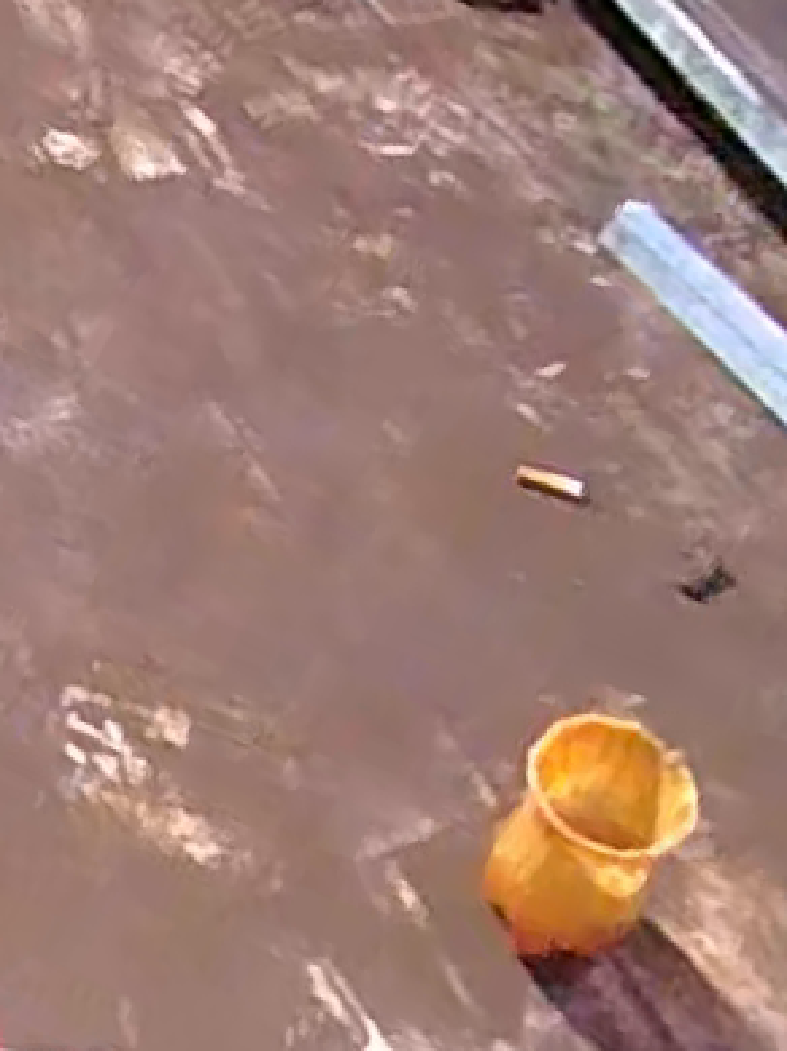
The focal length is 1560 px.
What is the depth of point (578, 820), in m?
0.55
